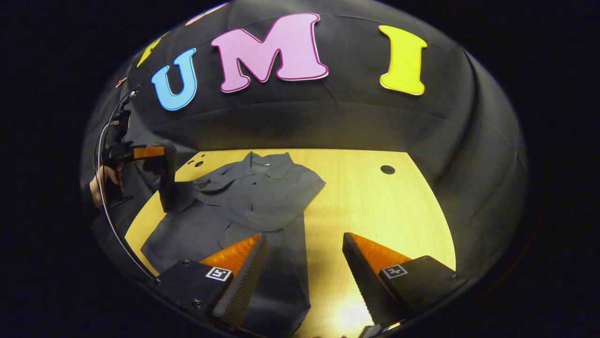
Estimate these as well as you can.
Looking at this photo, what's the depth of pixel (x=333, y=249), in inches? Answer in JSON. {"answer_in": 10.5}
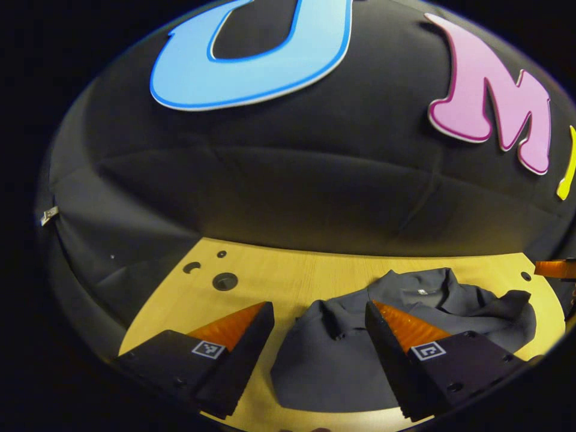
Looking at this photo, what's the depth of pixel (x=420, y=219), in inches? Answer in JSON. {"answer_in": 10.6}
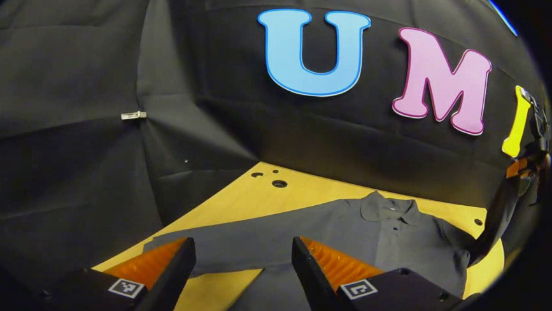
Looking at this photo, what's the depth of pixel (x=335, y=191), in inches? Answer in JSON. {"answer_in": 25.2}
